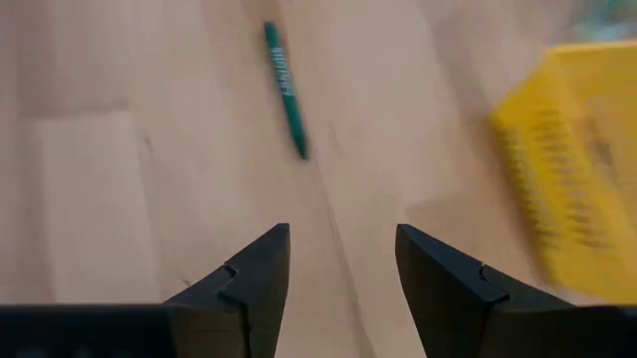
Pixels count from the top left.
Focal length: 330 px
Input: What tool-frame translation puts the tip on the teal crayon @ (277, 51)? In mm, please.
Output: left by 36, then up by 61, then forward by 118
